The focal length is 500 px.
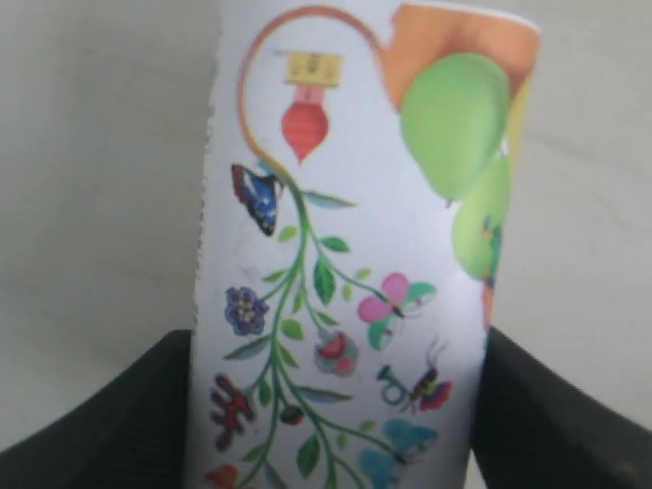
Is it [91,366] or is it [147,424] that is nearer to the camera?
[147,424]

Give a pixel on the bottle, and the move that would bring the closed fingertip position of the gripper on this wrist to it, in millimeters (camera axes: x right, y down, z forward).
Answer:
(346, 256), offset (2, -28, -33)

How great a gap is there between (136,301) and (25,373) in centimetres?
4.7

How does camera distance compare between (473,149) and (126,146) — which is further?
(126,146)

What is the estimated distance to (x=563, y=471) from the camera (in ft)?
0.244

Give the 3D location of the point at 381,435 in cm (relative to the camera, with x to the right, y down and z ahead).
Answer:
(1.0, 3.8, 9.1)

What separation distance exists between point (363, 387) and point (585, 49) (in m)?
0.125

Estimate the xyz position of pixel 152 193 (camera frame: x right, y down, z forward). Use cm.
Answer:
(-5.6, -1.0, 16.3)

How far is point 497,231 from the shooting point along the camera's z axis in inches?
3.73

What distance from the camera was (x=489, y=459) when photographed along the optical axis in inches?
4.10

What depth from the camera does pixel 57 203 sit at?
164mm

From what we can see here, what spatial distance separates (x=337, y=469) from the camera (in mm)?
92

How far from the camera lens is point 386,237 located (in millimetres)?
87

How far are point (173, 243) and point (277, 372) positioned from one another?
3.44 inches

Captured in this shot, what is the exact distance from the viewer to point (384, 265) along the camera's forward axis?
8.7 centimetres

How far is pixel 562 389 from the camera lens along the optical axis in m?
0.088

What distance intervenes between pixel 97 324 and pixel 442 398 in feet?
0.407

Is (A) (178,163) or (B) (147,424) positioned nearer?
(B) (147,424)
